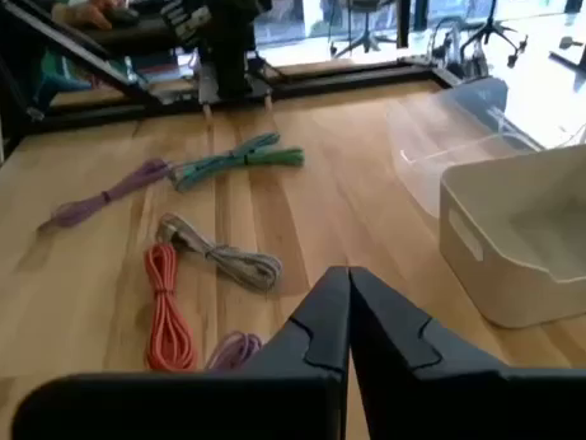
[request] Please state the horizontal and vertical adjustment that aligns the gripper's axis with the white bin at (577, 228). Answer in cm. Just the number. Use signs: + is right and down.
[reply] [26.1, 10.8]
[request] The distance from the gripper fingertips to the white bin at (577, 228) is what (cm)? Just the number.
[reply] 40.6
